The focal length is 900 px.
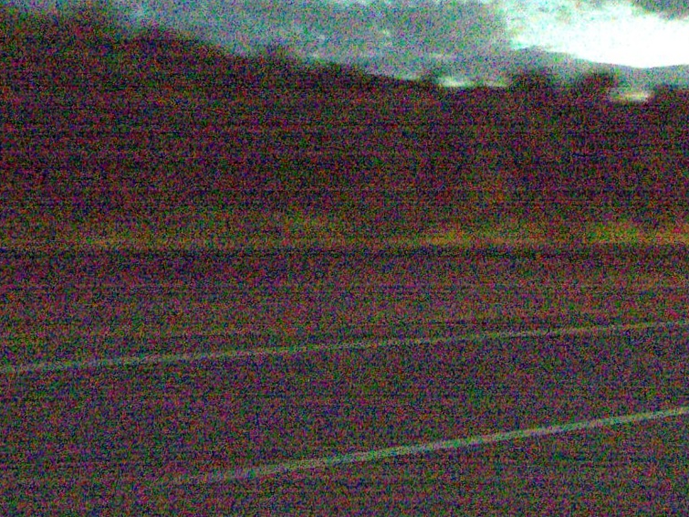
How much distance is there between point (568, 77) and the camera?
169ft

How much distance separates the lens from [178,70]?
37348 millimetres

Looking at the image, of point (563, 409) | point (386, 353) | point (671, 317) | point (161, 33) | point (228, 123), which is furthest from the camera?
point (161, 33)

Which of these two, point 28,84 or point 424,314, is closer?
point 424,314

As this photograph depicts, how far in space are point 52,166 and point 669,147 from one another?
3457 centimetres

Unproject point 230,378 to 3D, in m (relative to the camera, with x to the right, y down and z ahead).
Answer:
(-0.95, 0.96, 7.65)

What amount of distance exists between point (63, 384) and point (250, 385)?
1.48 m

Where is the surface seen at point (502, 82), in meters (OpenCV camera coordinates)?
(9.71, -10.32, 54.18)

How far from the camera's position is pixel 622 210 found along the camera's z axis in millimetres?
47275

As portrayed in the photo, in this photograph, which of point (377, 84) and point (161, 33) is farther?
point (161, 33)

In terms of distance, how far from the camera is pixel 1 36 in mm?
34485

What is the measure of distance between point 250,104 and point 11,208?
11065mm

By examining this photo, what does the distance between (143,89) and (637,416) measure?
31397mm

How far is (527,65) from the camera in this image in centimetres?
5408

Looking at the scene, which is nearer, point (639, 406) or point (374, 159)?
point (639, 406)

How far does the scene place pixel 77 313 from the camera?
9396 mm

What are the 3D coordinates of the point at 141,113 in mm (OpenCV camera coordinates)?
(-7742, -5373, 34577)

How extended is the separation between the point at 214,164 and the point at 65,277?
26.8 metres

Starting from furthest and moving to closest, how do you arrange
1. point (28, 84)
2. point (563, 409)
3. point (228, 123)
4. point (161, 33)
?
point (161, 33) → point (228, 123) → point (28, 84) → point (563, 409)

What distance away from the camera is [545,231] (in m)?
42.6

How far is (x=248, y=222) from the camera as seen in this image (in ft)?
118

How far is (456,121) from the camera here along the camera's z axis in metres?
45.8

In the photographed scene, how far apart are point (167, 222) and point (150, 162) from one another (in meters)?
4.31
